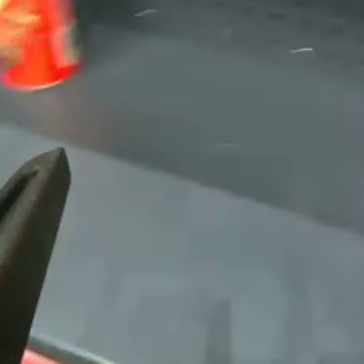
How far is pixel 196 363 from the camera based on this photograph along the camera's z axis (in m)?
0.302

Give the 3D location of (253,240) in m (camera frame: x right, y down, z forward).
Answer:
(0.048, 0.039, 0.351)

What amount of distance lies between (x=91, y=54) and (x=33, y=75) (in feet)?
0.204

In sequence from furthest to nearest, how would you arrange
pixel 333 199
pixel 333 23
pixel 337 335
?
1. pixel 333 23
2. pixel 333 199
3. pixel 337 335

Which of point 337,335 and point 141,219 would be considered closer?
point 337,335

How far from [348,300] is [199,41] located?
11.07 inches

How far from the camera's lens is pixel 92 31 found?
50.3cm

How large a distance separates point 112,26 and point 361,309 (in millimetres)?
344

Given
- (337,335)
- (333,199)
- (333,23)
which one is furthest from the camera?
(333,23)

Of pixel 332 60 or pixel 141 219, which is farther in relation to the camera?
pixel 332 60

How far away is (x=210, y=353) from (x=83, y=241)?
4.54 inches

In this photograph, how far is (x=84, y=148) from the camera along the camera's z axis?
1.357 feet

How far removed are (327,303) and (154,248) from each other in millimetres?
117

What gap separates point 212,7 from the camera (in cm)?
47.7

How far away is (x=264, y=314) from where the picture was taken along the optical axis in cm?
31.7

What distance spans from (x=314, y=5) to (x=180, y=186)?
0.656 feet

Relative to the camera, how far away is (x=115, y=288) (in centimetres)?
33.6

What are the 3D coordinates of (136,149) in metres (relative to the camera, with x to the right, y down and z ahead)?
(-0.033, -0.025, 0.410)

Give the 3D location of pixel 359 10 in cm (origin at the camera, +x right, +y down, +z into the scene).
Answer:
(15.0, -14.5, 43.1)

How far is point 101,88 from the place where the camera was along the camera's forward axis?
457 millimetres

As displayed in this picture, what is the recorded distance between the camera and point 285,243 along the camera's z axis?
1.137ft

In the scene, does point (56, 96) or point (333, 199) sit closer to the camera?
point (333, 199)

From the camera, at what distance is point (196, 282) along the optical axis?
0.334 meters
